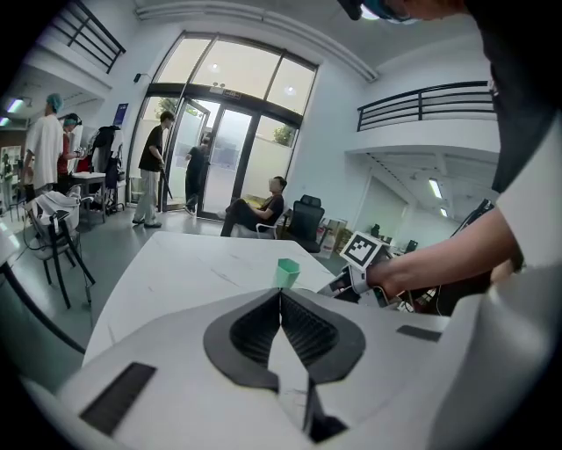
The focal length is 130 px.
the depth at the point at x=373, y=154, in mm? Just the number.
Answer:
2809
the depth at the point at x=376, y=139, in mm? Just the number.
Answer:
2056
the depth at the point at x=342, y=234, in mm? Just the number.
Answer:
3443
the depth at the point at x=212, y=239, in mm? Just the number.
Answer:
537
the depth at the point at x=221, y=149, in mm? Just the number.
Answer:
2360
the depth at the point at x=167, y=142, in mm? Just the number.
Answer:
1899
